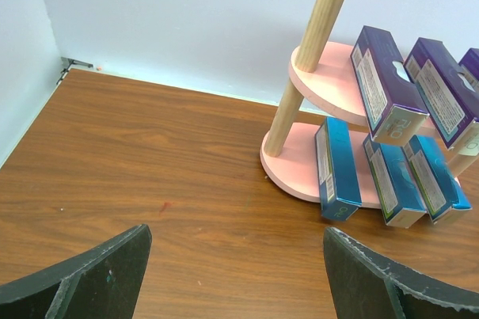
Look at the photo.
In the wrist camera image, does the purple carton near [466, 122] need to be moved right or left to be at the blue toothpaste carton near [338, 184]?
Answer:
Left.
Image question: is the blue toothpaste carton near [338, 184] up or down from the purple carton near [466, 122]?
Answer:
Down.
